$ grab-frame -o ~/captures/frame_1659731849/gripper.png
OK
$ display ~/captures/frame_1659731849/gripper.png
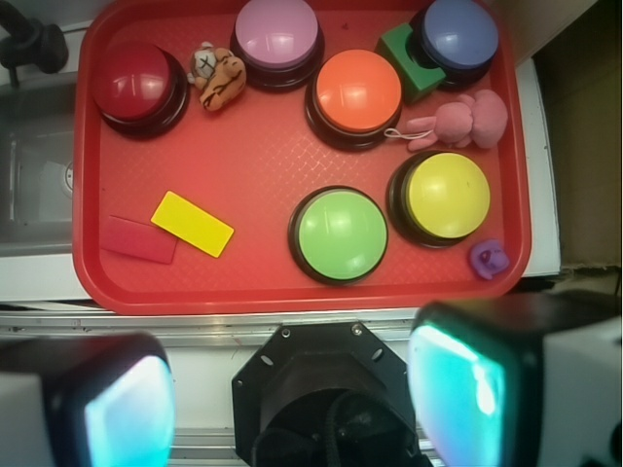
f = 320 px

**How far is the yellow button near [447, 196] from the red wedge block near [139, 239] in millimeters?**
approximately 261 millimetres

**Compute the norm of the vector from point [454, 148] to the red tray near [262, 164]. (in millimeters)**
approximately 178 millimetres

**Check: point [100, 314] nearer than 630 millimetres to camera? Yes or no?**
yes

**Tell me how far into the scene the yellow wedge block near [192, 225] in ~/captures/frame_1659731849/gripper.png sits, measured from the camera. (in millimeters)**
approximately 272 millimetres

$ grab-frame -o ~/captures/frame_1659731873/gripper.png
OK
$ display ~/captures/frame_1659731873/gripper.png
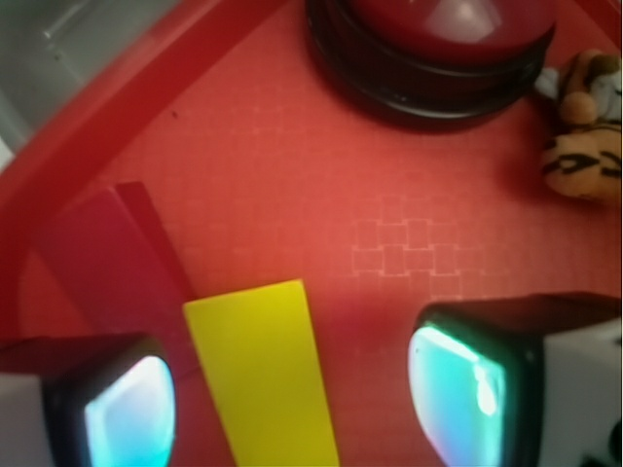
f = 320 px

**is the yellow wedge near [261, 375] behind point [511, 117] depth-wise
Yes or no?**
no

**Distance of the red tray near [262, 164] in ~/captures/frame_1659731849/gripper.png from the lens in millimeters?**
approximately 289 millimetres

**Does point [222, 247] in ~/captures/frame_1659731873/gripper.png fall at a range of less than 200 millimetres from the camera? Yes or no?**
yes

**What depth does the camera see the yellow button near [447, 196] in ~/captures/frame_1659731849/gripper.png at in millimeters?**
approximately 258 millimetres

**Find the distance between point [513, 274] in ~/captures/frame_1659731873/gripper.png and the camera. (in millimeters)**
approximately 100 millimetres

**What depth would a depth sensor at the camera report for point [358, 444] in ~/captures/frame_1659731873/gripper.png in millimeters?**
approximately 94 millimetres

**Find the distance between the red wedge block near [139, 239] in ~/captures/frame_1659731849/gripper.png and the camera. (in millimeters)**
approximately 274 millimetres

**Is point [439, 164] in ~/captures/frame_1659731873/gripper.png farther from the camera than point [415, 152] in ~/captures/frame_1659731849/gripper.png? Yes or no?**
no

